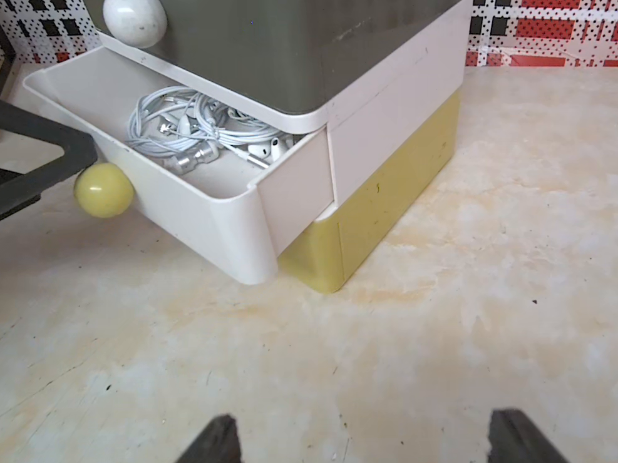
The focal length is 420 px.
Panning which way, left or right, would bring the white ball knob at (134, 15) through the centre of the view before it exits?
A: left
B: right

A: left

If the photo is trimmed a little at a time from the bottom, which of the yellow ball knob at (101, 185) or the white ball knob at (134, 15) gets cut off first?
A: the white ball knob
B: the yellow ball knob

B: the yellow ball knob

Treating the picture as a map oriented with south at the top, which is further south: the white ball knob at (134, 15) or the yellow ball knob at (101, 185)?
A: the white ball knob
B: the yellow ball knob

A: the white ball knob

Suppose the gripper grabbed at its current spot and missed the white ball knob at (134, 15); from the camera's view, was the miss to the right or left of the white ball knob at (134, 15)?
A: right
B: left

A: right

